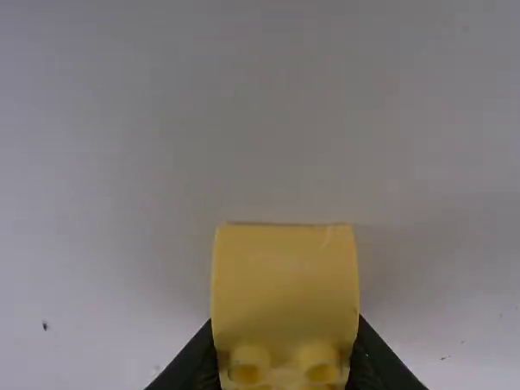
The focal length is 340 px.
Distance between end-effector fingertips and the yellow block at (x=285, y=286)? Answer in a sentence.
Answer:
The separation between the fingertips and the yellow block at (x=285, y=286) measures 2.8 centimetres.
